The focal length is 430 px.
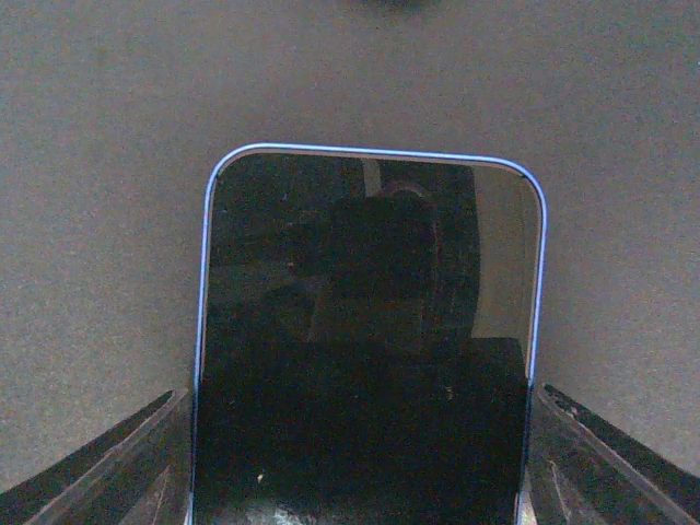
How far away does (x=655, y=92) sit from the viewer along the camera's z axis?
9.2 cm

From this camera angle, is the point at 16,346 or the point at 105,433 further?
the point at 16,346

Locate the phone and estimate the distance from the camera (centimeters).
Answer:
(366, 328), 8.9 centimeters

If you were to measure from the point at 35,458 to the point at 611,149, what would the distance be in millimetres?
150

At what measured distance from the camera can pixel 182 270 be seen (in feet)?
0.32

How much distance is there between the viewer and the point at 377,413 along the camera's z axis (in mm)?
89

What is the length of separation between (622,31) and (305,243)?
82 mm

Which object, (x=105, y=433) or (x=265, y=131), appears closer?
(x=105, y=433)

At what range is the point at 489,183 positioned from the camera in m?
0.09

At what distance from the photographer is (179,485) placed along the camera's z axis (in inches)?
3.44

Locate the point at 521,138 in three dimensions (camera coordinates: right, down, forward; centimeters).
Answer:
(3.8, -2.7, 9.3)

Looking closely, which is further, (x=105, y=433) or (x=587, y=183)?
(x=587, y=183)

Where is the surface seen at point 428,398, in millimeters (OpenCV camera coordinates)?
(17, 28, 89)

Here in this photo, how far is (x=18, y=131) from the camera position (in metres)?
0.10

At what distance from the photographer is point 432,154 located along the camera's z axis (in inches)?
3.61

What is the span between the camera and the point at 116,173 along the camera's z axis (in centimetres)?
9.6

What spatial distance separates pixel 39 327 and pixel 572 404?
0.12 meters
